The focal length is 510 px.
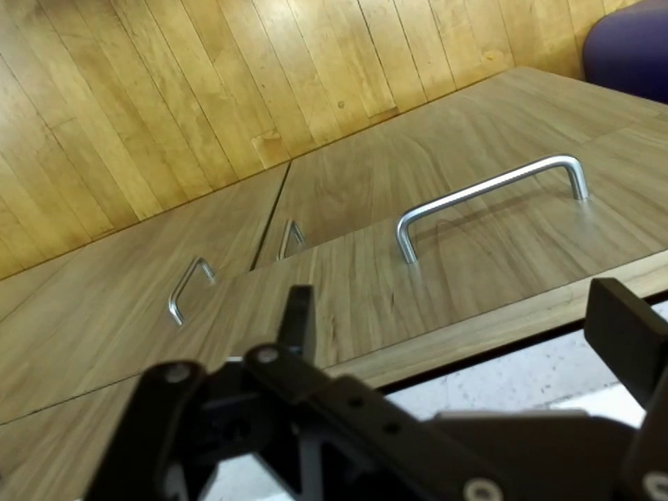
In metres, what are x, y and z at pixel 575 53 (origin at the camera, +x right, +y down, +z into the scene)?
(0.451, -0.367, 0.925)

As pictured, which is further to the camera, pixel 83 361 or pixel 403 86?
pixel 403 86

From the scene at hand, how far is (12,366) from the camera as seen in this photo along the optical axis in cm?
57.5

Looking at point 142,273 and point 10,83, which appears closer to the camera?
point 142,273

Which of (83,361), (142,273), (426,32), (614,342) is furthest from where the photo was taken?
(426,32)

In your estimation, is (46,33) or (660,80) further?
(46,33)

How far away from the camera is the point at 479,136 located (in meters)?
0.638

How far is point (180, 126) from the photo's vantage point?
1000mm

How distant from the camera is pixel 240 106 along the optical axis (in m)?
0.982

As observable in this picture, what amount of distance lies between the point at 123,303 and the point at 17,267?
68.4cm

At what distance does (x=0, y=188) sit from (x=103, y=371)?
0.796 metres

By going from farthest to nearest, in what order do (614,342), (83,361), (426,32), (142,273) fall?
(426,32)
(142,273)
(83,361)
(614,342)

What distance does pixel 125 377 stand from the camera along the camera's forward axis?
17.10 inches

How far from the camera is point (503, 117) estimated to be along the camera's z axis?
668mm

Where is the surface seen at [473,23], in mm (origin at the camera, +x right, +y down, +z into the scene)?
(254, -414, 910)

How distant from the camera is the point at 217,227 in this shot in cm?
74.2

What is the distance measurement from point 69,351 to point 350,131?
64.8cm

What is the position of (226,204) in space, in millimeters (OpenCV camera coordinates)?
(-177, -77, 850)

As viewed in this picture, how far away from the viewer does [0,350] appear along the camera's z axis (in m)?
0.646

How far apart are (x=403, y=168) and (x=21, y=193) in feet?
2.735

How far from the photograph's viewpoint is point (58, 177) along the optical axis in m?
1.047

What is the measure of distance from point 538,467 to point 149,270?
66.1cm

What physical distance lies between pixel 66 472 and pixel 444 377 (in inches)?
10.76
